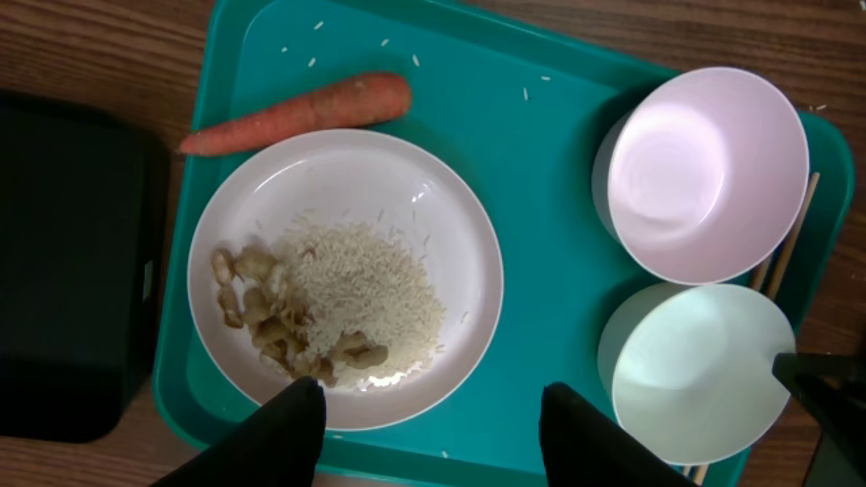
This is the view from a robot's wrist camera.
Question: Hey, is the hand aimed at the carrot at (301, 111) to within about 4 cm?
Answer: no

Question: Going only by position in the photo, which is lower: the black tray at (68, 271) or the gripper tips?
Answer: the gripper tips

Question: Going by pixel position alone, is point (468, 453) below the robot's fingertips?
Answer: yes

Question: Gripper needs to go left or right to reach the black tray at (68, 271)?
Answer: left

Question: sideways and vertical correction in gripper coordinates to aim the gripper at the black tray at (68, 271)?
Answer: left 22.0 cm; down 5.7 cm

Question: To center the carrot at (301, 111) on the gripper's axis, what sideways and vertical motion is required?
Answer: left 7.1 cm; up 3.3 cm

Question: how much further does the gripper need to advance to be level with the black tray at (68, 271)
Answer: 15.7 cm

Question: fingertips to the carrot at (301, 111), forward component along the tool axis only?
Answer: 17.0 cm

